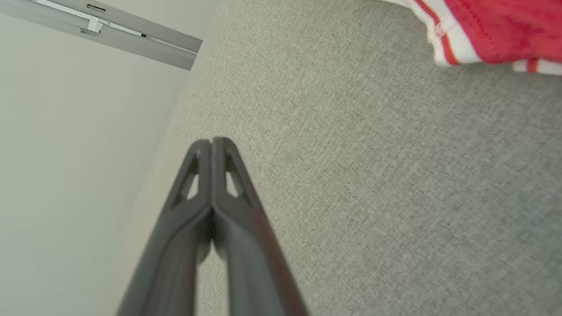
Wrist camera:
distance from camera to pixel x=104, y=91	73.8 centimeters
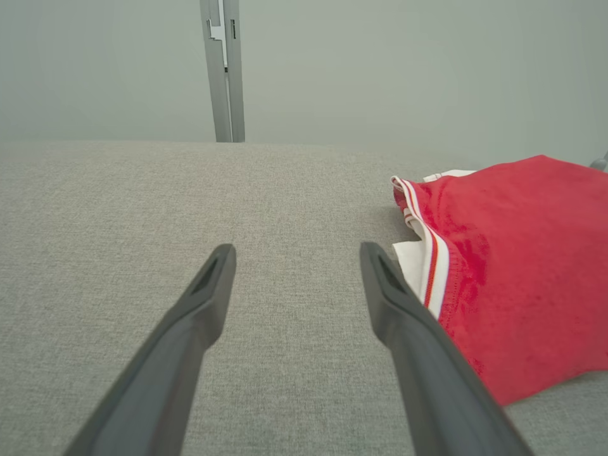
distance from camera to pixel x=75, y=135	73.1 centimeters
